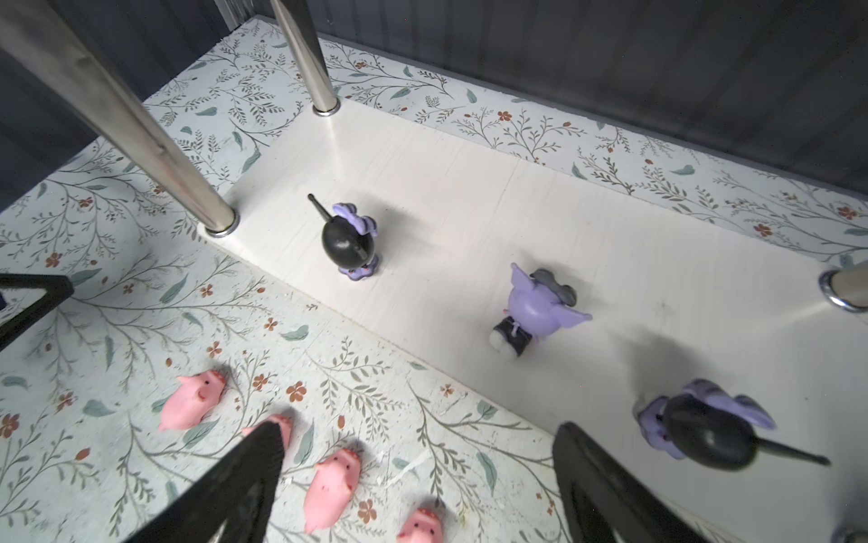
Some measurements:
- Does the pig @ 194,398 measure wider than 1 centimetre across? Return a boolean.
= true
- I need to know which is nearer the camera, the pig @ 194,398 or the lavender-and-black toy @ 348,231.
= lavender-and-black toy
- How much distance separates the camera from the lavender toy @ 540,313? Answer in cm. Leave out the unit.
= 18.8
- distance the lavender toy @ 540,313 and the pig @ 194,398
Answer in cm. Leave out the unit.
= 27.1
